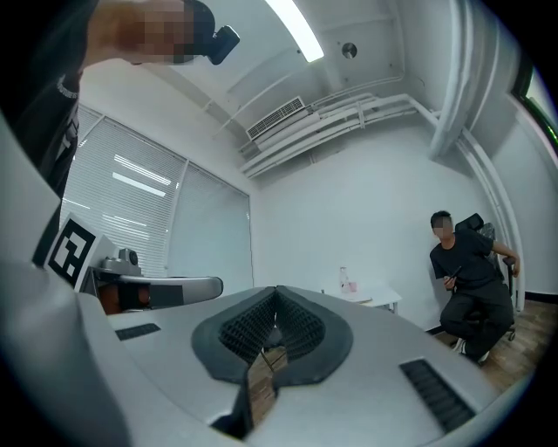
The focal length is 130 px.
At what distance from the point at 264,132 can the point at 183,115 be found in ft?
4.296

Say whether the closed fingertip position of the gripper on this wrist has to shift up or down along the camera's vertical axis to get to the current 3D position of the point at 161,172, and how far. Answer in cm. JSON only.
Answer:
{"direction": "up", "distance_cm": 57.3}

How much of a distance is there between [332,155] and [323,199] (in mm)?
795

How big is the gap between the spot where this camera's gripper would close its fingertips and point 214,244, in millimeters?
1551

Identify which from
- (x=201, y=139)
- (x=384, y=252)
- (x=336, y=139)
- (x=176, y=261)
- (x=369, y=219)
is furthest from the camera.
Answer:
(x=336, y=139)

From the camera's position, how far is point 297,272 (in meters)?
1.734

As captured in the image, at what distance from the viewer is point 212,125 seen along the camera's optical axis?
1.903 m

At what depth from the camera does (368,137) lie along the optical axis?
65.10 inches

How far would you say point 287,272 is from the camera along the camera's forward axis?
1810 mm

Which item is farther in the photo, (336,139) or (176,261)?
(336,139)

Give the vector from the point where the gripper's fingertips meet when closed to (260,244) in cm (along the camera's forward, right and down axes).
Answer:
(199.4, -26.5, 32.9)

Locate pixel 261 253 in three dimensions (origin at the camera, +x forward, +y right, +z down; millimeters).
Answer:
(2090, -243, 524)

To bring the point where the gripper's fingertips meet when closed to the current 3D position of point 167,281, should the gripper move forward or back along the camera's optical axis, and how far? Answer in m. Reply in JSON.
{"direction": "back", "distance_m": 0.026}

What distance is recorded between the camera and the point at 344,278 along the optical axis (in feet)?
4.471

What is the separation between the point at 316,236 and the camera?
174.7 cm

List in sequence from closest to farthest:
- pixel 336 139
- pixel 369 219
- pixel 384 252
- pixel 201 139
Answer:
1. pixel 384 252
2. pixel 369 219
3. pixel 201 139
4. pixel 336 139

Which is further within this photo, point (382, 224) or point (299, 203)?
point (299, 203)

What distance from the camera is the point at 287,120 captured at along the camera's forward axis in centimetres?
162.3

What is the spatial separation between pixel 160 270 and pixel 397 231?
246.1 centimetres

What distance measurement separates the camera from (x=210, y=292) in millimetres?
105

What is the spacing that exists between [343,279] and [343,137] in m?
2.215

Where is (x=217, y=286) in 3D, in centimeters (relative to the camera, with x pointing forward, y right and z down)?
(11.3, -5.7, 6.3)

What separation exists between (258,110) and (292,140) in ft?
2.921

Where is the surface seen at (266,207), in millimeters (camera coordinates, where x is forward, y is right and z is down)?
(2373, -194, -255)

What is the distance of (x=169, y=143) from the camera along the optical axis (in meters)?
1.211

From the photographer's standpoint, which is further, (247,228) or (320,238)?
(247,228)

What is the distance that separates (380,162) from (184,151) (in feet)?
8.731
